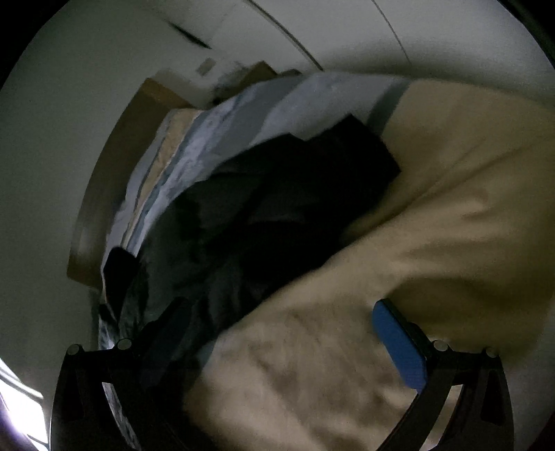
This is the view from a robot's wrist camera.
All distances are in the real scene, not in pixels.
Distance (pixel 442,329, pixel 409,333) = 2.8 centimeters
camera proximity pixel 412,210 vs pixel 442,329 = pixel 442,329
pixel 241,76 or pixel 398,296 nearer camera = pixel 398,296
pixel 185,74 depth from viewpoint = 117.7 centimeters
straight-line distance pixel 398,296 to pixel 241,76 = 164.7 centimeters
